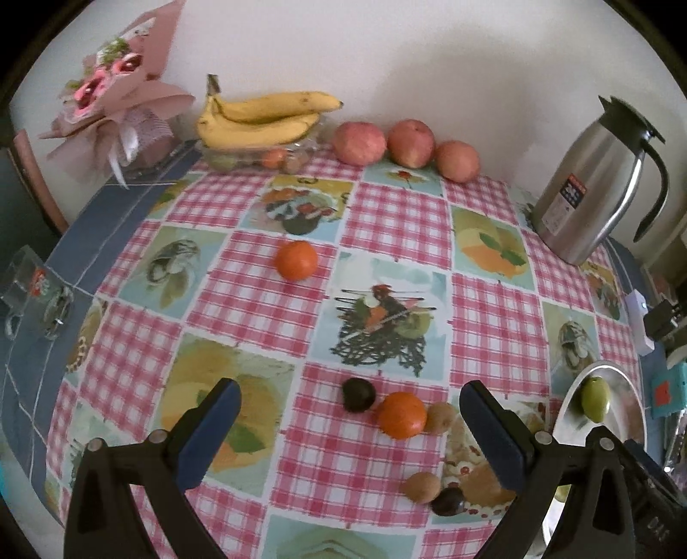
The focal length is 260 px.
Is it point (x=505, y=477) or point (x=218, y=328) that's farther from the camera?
point (x=218, y=328)
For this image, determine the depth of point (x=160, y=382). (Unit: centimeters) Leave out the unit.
18.2
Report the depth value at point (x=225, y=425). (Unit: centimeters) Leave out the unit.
8.6
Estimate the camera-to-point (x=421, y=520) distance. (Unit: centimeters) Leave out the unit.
14.4
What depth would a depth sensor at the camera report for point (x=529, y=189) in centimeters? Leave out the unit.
36.9
